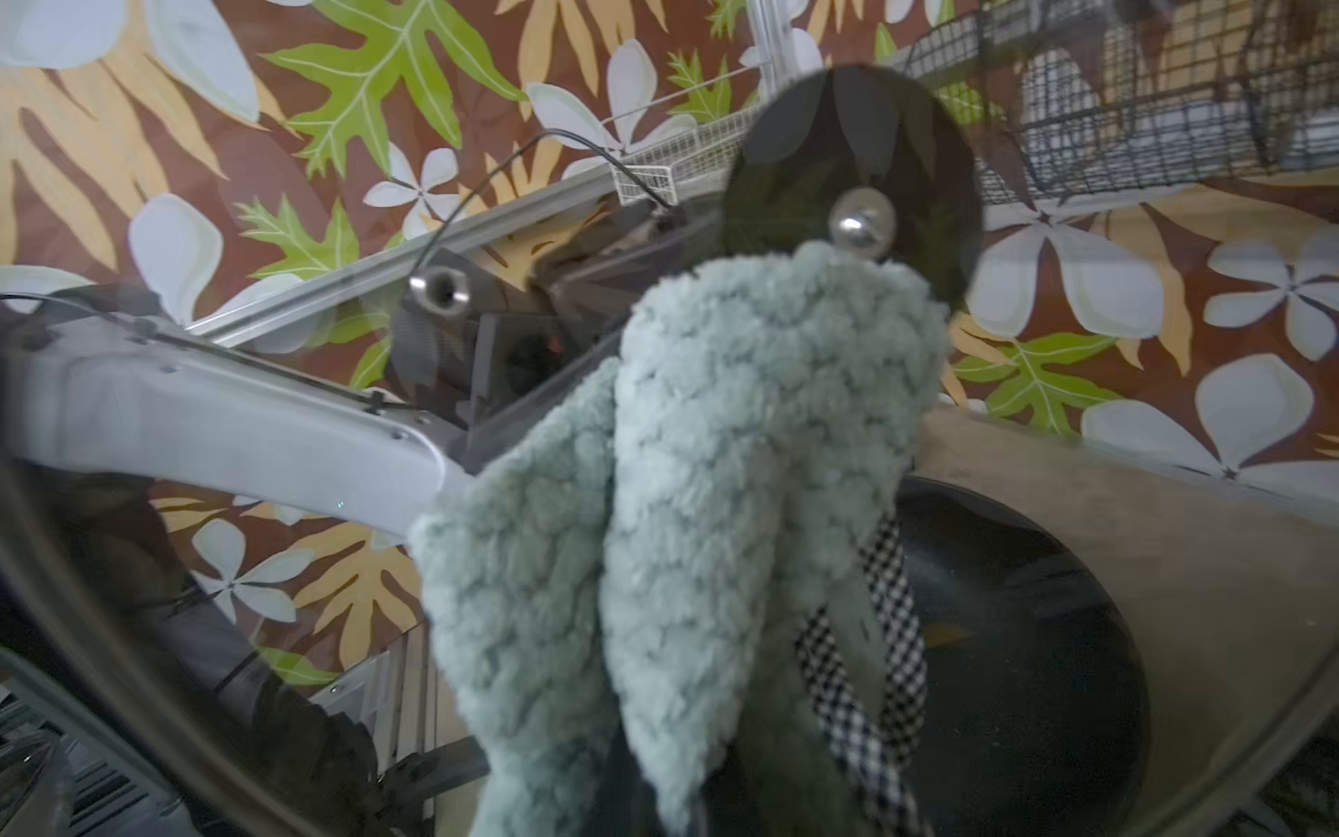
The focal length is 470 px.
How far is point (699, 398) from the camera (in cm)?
6.8
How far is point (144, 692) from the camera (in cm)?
25.0
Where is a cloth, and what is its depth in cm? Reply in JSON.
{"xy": [688, 493], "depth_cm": 6.5}
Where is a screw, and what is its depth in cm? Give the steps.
Pixel: (863, 221)
Edges: (834, 207), (895, 234)
Span in pixels = sqrt((895 - 834)^2 + (234 - 207)^2) = 67 px
Real span: about 1.4 cm
Distance from the camera = focal length * real span / span in pixels = 470 * 1.4 / 67 = 9.8 cm
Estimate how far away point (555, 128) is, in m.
0.562
